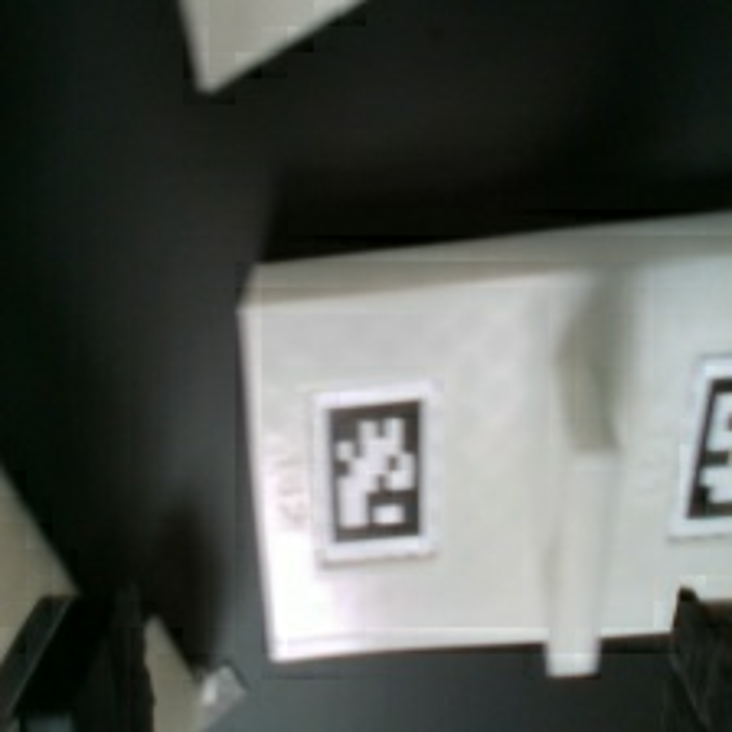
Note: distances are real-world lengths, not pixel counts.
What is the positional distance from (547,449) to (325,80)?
64 millimetres

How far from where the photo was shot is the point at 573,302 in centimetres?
10.4

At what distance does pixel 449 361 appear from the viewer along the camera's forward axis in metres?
0.11

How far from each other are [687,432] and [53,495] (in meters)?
0.14

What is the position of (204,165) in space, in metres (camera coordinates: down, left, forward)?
(-0.022, 0.033, 0.101)

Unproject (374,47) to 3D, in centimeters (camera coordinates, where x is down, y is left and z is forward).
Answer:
(-3.3, -0.1, 9.5)

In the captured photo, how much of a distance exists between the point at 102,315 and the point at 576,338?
99 mm

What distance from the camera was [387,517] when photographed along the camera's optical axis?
0.389 ft

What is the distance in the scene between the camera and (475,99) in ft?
0.32

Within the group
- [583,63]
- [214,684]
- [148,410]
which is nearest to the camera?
[583,63]

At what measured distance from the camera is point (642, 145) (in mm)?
101

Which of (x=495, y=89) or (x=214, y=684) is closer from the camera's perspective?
(x=495, y=89)

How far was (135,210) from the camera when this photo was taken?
0.341ft

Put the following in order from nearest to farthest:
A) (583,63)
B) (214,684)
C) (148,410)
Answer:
(583,63) → (148,410) → (214,684)

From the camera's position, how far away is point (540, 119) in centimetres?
9.9

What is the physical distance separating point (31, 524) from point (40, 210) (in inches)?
1.92

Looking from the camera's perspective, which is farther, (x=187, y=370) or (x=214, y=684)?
(x=214, y=684)

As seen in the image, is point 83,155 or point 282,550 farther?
point 282,550

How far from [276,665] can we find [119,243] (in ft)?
0.24

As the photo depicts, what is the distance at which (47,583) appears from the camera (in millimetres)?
131

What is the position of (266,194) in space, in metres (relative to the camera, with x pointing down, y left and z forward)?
(-0.019, 0.021, 0.103)

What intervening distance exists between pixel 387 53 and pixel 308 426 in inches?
1.83

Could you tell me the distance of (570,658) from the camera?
0.381 ft
